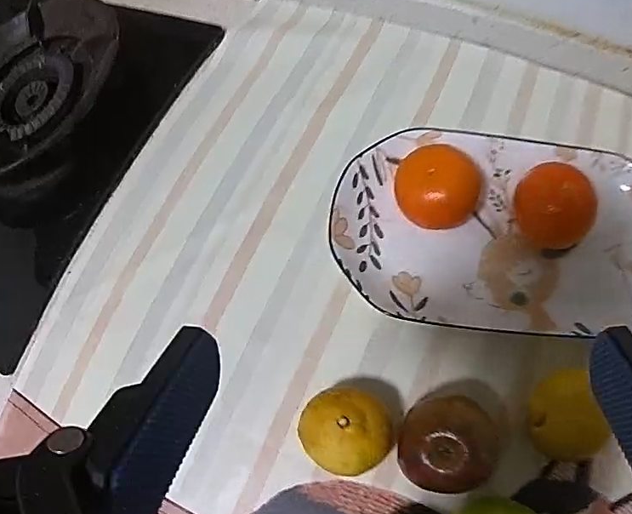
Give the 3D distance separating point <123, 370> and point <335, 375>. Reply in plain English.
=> Straight-line distance, point <123, 370> to point <335, 375>: 166 mm.
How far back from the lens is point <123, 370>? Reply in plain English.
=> Looking through the camera, point <123, 370> is about 385 mm away.
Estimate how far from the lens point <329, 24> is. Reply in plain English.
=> In camera coordinates, point <329, 24> has a depth of 494 mm.
